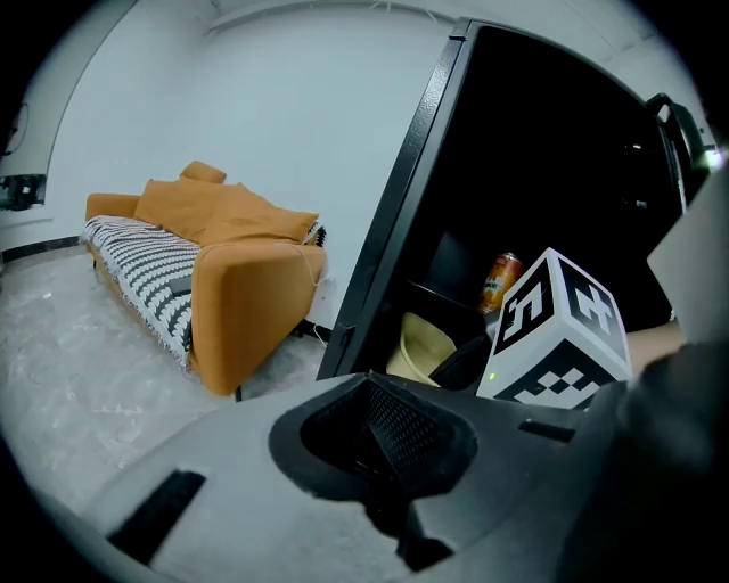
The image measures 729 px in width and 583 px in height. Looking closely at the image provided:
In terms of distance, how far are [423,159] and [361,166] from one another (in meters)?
0.766

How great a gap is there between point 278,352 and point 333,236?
0.643m

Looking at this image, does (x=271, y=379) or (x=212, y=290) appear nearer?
(x=212, y=290)

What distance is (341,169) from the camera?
72.5 centimetres

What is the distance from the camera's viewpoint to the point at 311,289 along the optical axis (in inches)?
32.59

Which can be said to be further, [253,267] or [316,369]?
[316,369]

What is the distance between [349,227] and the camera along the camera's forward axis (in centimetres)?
79.9

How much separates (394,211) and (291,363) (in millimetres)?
833

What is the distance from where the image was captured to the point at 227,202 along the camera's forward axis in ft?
2.109

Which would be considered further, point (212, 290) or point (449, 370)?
point (212, 290)

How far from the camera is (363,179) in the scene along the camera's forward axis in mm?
727

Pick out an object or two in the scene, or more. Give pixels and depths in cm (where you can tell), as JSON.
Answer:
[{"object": "container", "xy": [416, 349]}, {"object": "orange sofa", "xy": [234, 268], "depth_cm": 27.5}, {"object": "orange drink can", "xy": [499, 280], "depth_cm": 27.5}]

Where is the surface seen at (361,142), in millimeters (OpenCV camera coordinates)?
(-19, -721, 677)

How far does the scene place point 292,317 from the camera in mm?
685

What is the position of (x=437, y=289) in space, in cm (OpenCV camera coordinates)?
(17.9, -0.4, 40.7)

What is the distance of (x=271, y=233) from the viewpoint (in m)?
0.617

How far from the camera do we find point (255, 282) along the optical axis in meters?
0.356
